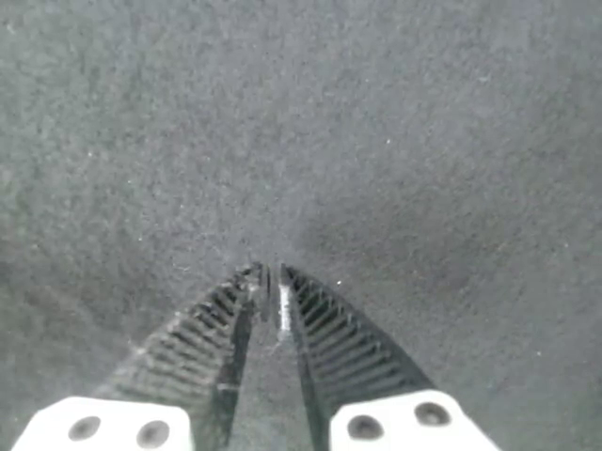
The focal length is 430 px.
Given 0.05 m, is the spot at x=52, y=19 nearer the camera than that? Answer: no
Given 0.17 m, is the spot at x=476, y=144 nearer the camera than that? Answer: yes
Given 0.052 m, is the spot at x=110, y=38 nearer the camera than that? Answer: no
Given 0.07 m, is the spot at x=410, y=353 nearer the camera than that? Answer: no
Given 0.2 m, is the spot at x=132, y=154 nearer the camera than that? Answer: yes
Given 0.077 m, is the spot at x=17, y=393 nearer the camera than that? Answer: no
